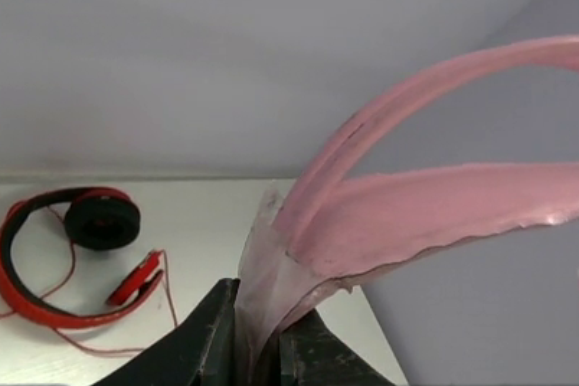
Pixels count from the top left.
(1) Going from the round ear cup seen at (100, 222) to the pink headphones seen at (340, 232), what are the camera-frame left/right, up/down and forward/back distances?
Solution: 23.4 centimetres right, 1.0 centimetres down, 56.1 centimetres back.
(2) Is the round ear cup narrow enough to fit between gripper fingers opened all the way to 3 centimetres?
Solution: No.
